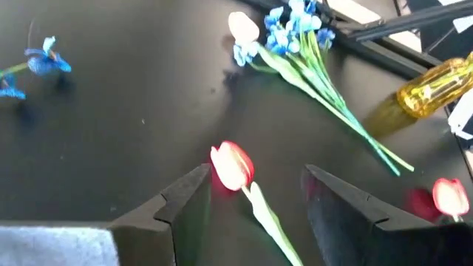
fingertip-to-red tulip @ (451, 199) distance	341 millimeters
